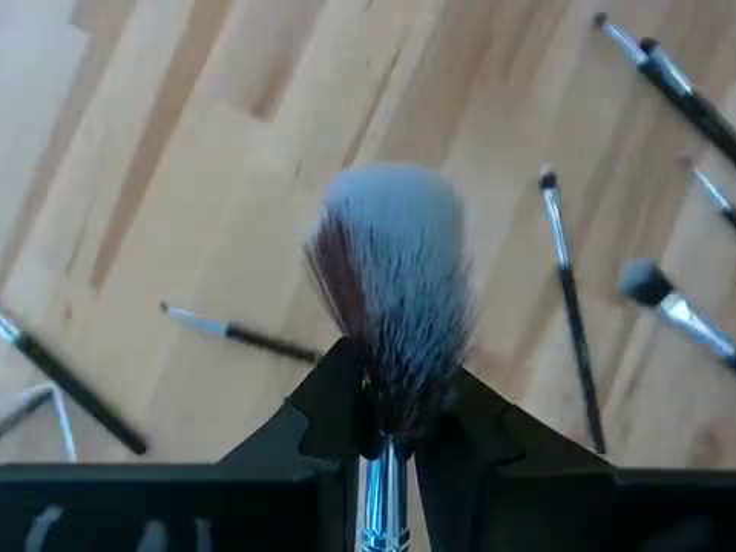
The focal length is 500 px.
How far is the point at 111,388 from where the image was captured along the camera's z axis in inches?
9.44

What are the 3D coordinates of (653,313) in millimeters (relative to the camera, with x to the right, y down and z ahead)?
(155, 20, 275)

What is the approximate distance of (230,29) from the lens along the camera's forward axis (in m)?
0.25

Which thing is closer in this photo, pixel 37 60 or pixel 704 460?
pixel 37 60

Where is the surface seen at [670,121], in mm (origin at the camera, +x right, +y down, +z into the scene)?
(166, -85, 280)

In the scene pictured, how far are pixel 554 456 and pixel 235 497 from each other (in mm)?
43

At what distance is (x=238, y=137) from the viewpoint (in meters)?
0.25

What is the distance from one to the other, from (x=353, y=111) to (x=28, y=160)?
0.542ft

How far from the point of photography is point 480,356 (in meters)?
0.26

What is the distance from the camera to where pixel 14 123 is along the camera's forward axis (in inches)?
9.38

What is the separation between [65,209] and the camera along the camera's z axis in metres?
0.24

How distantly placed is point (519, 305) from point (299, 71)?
0.17m

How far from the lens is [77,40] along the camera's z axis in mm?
243

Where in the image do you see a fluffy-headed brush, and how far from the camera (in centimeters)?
(391, 284), 7.8 centimeters

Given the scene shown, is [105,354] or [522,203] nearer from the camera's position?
[105,354]

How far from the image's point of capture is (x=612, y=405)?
10.64 inches

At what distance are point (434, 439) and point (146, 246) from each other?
0.21 metres

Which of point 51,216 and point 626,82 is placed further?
point 626,82
